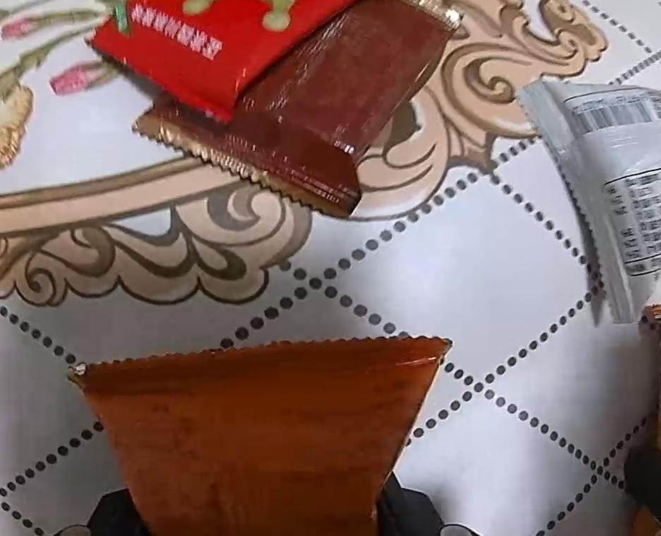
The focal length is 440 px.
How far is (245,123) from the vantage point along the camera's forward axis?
11.0 centimetres

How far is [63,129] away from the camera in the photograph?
0.10m

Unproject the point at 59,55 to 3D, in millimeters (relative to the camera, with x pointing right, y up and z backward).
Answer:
(-79, 71, -104)

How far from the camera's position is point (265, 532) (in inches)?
2.83

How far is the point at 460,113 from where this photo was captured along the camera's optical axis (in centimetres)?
12.1

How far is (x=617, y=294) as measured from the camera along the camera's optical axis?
4.80 inches

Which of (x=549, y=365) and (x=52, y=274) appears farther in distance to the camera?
(x=549, y=365)

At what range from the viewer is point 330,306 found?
0.368 ft

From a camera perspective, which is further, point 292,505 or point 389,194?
point 389,194

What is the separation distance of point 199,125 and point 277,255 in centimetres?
4.1

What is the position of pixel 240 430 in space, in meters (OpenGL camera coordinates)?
(-0.015, -0.028, -0.069)

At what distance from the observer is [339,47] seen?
11.7 cm

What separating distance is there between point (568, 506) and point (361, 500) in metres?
0.09

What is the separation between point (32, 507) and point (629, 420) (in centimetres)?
20.2

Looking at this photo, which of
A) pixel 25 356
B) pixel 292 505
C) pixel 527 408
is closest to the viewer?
pixel 292 505

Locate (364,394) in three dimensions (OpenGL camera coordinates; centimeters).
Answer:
(0.6, -2.1, -7.1)

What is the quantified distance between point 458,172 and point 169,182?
7.9cm

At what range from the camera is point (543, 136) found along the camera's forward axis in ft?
0.41

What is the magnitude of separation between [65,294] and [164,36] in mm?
78

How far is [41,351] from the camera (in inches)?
3.90

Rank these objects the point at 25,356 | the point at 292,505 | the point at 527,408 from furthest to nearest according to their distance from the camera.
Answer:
1. the point at 527,408
2. the point at 25,356
3. the point at 292,505

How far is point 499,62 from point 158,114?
0.351 ft
